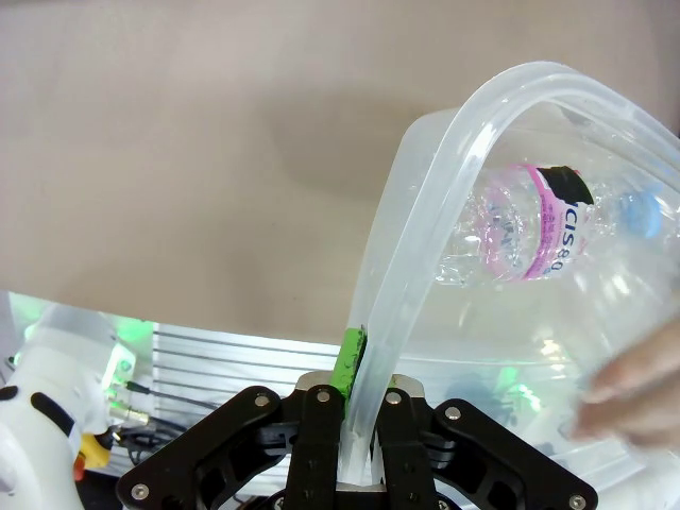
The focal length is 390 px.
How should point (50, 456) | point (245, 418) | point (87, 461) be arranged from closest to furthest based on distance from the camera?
point (245, 418), point (50, 456), point (87, 461)

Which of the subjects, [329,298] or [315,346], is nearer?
[329,298]

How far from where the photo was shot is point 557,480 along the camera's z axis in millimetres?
75

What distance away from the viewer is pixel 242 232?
0.32m

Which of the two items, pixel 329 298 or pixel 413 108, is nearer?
pixel 413 108

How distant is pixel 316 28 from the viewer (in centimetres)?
26.5

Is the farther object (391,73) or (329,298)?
(329,298)

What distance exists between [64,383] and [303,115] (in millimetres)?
388

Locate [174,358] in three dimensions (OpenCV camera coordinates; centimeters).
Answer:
(-24.3, 14.4, 51.9)

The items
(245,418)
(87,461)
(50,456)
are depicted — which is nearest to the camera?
(245,418)

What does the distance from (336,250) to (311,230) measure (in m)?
0.03

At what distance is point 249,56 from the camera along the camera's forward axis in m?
0.26

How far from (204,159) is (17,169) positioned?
0.18 m

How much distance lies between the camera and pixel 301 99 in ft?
0.94

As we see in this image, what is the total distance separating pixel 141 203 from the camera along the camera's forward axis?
0.29 m

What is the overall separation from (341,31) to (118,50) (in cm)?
18.1

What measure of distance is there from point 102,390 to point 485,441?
0.48 metres

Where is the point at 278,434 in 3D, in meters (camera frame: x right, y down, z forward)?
(-0.018, 0.052, 0.107)

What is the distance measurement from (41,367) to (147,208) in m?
0.25

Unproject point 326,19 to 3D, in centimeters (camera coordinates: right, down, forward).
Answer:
(-1.1, -19.1, 26.4)

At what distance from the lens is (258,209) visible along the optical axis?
0.32 meters

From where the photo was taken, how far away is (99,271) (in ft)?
1.00

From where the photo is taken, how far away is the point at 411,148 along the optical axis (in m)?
0.32
